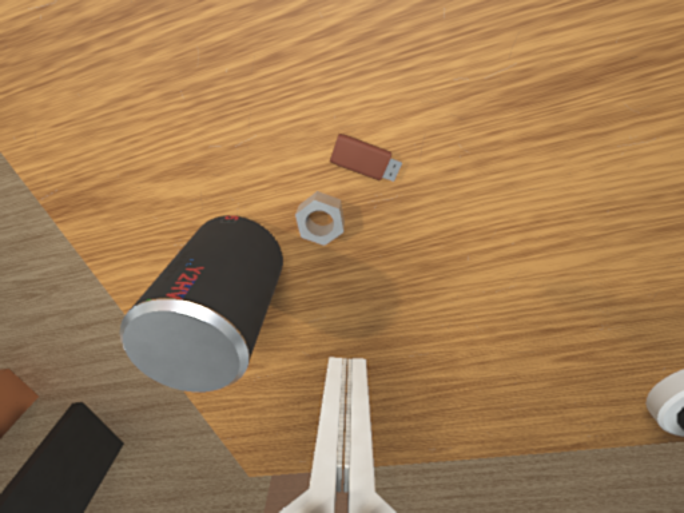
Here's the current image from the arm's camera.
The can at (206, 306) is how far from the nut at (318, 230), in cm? 10.8 cm
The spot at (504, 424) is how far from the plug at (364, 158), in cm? 34.2 cm
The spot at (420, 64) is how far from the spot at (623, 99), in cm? 12.7 cm
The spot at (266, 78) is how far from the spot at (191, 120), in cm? 6.0 cm
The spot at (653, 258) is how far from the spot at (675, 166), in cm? 7.5 cm
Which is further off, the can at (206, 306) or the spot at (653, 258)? The spot at (653, 258)
